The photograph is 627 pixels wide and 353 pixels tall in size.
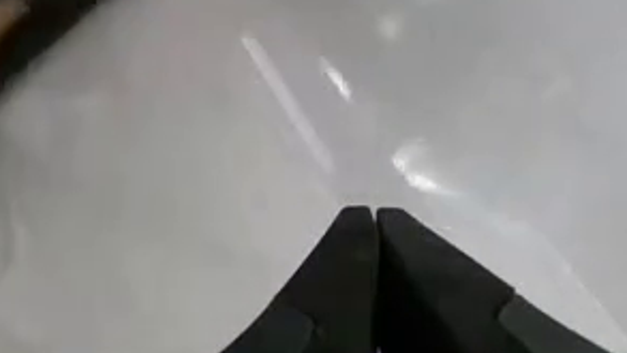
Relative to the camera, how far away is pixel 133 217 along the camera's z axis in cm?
53.5

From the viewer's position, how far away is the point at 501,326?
2.69 inches

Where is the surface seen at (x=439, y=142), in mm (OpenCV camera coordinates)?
(77, -21, 422)

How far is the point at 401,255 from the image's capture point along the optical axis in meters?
0.087

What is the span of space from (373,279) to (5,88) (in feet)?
2.336

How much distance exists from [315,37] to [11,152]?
0.333 metres

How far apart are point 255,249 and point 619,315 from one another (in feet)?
0.734

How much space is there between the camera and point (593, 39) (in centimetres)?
39.5

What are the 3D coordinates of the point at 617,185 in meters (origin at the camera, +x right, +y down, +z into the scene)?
(0.157, 0.004, 0.360)

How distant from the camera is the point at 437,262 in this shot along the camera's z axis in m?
0.084

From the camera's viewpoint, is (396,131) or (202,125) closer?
(396,131)

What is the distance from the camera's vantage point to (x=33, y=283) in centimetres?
56.4

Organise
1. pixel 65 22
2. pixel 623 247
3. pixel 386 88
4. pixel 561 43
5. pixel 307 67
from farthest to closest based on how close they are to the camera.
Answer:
pixel 65 22 → pixel 307 67 → pixel 386 88 → pixel 561 43 → pixel 623 247

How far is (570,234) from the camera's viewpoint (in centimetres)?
36.4

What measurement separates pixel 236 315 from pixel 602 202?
0.757 feet

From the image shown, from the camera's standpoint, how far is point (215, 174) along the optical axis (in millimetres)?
508

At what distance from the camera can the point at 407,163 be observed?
42.8cm

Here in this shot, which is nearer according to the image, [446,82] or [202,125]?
[446,82]

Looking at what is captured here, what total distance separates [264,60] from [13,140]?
28.8 centimetres

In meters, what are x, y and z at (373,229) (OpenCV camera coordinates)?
(0.008, 0.007, 0.096)

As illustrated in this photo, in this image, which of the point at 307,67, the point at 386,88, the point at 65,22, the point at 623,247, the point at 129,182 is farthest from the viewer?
the point at 65,22

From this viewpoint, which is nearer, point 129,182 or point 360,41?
point 360,41

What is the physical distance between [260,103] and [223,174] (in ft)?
0.192
